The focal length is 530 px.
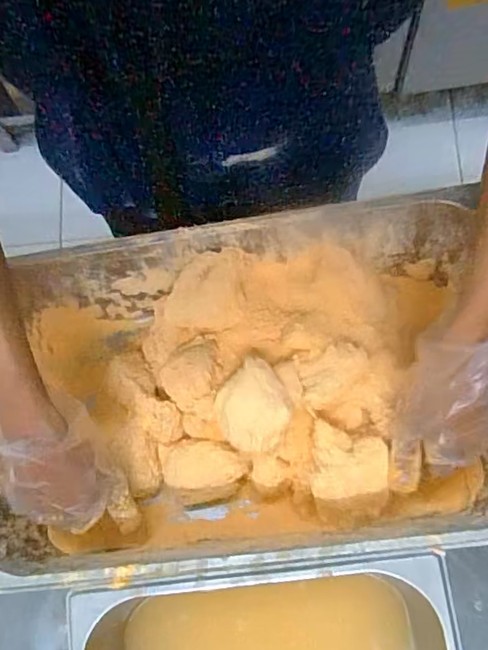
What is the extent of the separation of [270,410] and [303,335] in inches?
3.39

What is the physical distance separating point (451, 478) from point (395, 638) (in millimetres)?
175

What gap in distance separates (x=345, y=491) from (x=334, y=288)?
0.21 meters

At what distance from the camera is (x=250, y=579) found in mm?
420

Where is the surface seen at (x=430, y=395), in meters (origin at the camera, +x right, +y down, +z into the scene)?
(0.161, 0.062, 0.459)

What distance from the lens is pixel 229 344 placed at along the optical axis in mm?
573

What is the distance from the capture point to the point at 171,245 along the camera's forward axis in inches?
21.58

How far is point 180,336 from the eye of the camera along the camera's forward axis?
58.6 cm

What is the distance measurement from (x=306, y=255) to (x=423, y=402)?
201 mm

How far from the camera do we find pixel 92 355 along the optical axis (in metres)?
0.66

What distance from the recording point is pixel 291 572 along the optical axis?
418 millimetres

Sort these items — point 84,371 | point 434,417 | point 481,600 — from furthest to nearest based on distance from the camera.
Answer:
1. point 84,371
2. point 481,600
3. point 434,417

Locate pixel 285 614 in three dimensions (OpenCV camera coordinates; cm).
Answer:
(4.2, 29.0, 49.7)

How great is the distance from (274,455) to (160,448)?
146 mm

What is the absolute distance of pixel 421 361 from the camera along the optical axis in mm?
475

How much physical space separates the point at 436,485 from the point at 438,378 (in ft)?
0.55

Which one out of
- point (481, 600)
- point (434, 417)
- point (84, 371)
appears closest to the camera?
point (434, 417)

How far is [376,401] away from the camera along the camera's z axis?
53.5 centimetres

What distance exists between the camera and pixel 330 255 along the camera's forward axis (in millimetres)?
569

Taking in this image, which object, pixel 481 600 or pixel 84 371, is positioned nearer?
pixel 481 600

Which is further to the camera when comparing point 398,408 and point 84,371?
point 84,371

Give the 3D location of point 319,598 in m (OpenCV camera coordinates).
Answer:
(0.077, 0.271, 0.495)

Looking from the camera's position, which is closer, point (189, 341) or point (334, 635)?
point (334, 635)
